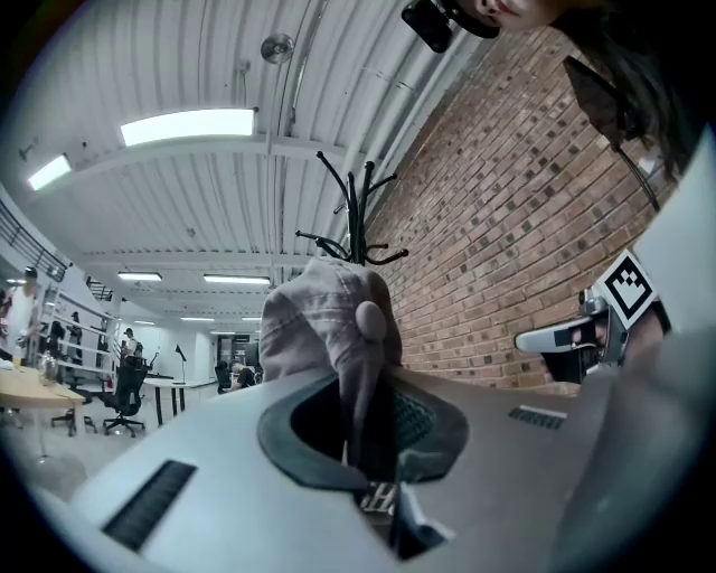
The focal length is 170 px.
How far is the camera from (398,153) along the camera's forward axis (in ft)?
4.212

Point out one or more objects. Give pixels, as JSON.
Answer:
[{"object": "cap", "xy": [324, 323]}, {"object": "coat stand", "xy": [357, 217]}]

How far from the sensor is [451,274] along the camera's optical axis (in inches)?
35.19

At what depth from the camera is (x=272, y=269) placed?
3.140m

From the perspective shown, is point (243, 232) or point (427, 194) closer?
point (427, 194)

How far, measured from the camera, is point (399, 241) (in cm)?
138.5

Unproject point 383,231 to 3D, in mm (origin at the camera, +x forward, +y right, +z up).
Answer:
(1660, 252, 550)

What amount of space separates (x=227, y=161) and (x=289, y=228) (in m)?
1.303

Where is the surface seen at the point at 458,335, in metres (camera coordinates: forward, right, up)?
(0.823, 0.544, -0.274)

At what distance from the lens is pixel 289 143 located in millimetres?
1213

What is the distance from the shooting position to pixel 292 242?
278.1cm

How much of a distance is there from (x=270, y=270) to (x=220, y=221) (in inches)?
53.57

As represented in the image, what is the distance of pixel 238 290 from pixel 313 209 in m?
2.335

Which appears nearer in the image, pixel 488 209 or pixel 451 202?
pixel 488 209

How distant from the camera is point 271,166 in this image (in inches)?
57.71

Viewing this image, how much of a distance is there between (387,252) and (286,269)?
98.59 inches

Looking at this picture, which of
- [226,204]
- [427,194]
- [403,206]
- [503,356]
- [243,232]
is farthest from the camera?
[243,232]

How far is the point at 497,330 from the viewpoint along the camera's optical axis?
628 mm
